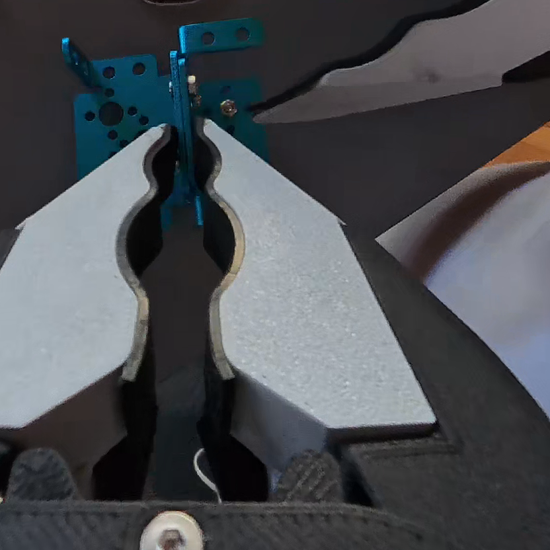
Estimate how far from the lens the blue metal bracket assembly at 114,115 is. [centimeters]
15.9

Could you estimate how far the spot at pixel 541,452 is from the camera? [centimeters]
7.2

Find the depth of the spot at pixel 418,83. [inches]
5.4

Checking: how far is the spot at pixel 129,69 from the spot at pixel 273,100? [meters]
0.050

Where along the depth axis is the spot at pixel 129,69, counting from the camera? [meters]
0.156

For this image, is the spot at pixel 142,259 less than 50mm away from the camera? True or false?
false

